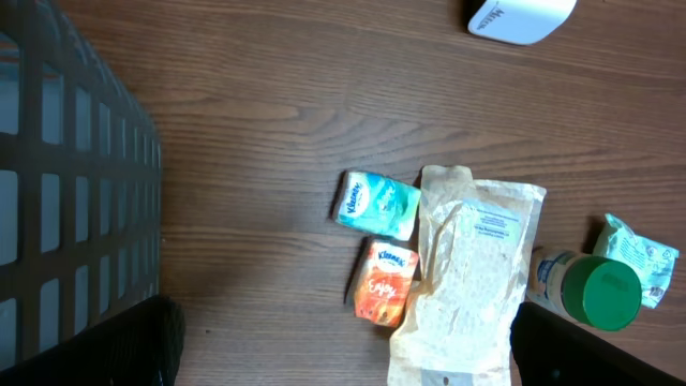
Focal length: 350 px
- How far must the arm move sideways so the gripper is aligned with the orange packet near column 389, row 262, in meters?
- right by 0.044 meters
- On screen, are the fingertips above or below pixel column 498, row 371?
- above
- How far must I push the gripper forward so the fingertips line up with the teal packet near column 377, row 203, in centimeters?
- approx. 22.2 centimeters
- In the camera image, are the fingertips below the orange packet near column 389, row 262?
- yes
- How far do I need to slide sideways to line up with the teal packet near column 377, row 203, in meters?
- right by 0.032 meters
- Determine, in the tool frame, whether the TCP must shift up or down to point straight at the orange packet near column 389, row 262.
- down
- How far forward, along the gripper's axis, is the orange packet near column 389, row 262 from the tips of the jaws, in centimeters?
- approx. 20.2 centimeters
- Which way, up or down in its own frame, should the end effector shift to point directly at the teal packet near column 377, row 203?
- down
